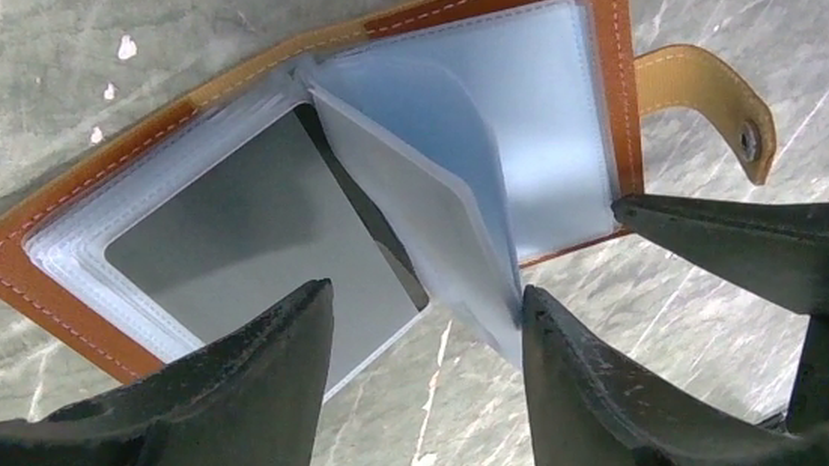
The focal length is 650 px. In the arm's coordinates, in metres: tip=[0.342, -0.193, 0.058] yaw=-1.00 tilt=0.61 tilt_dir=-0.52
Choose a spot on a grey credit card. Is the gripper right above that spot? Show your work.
Grey credit card: pixel (253, 223)
Spot straight below the gripper: (364, 224)
Offset right in the image ≈ -0.028 m
Offset up in the image ≈ 0.008 m
Image right, in the arm's axes = (cos(yaw), sin(yaw)) = (cos(-1.00), sin(-1.00)) = (0.540, -0.841)
Image up, in the arm's axes = (-sin(yaw), cos(yaw)) = (0.841, 0.540)
Move = offset right · image right + offset up · image up = -0.028 · (0.540, -0.841) + 0.008 · (0.841, 0.540) = (-0.008, 0.028) m
Goal = tip + move = (0.342, -0.193) + (-0.008, 0.028) = (0.334, -0.165) m
Length of the move = √((-0.008)² + 0.028²) = 0.029 m
Lined up (within 0.02 m)? 0.029 ≥ 0.02, so no
